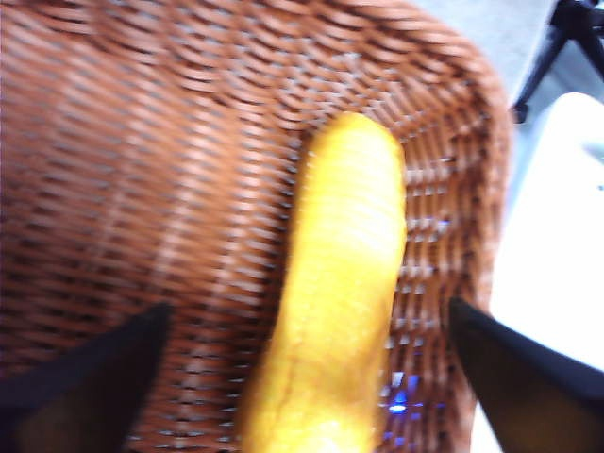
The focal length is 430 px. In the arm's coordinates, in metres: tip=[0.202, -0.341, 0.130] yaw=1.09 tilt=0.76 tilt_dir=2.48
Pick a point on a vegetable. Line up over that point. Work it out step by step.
Vegetable: pixel (345, 283)
Where the gripper would land: (308, 314)
Offset right in the image ≈ 0.011 m
Offset up in the image ≈ 0.008 m
Image right, in the arm's axes = (cos(yaw), sin(yaw)) = (cos(1.09), sin(1.09)) = (0.462, 0.887)
Image up, in the arm's axes = (-sin(yaw), cos(yaw)) = (-0.887, 0.462)
Move = offset right * image right + offset up * image up = 0.011 * (0.462, 0.887) + 0.008 * (-0.887, 0.462) = (-0.002, 0.013) m
Goal = tip + move = (0.202, -0.341) + (-0.002, 0.013) = (0.200, -0.328) m
Distance to move = sqrt((-0.002)^2 + 0.013^2) = 0.013 m
Lined up to begin with (within 0.02 m)? 0.013 < 0.02, so yes
